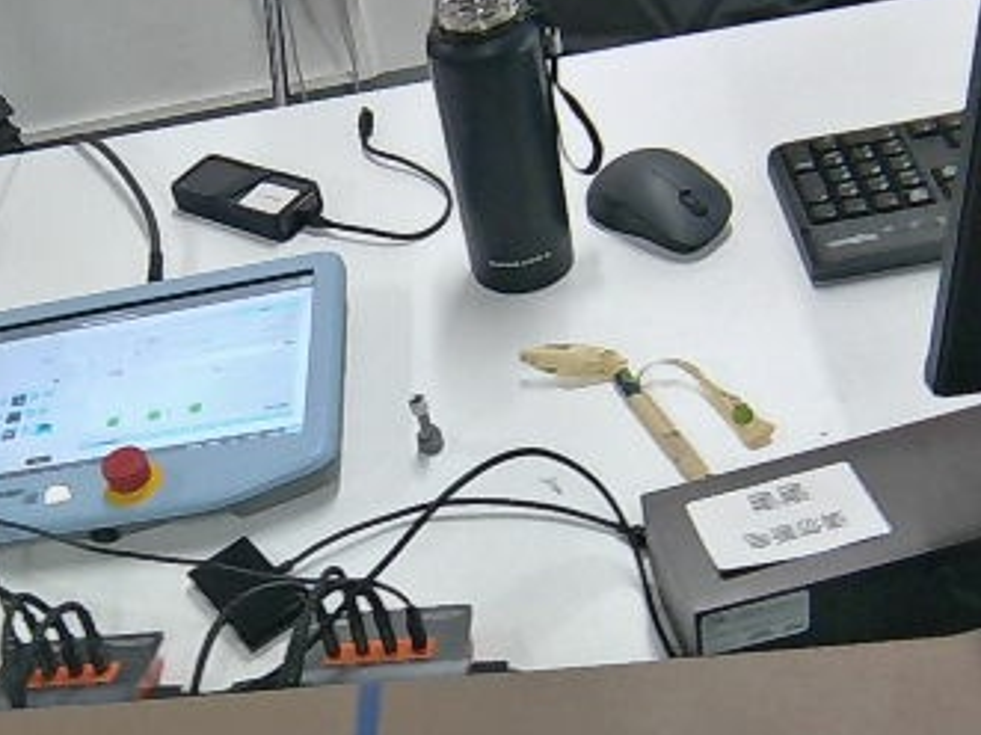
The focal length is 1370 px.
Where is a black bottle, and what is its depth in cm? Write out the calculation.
Location: (487, 45)
Endpoints: (442, 119), (551, 109)
Span in pixels = √((551 - 442)² + (119 - 109)²) = 109 px
True span ≈ 6.6 cm
Distance from the camera = focal length × true span / span in pixels = 1370 × 6.6 / 109 = 83.0 cm
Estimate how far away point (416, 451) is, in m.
0.833
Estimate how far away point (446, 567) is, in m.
0.764
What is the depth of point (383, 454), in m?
0.838
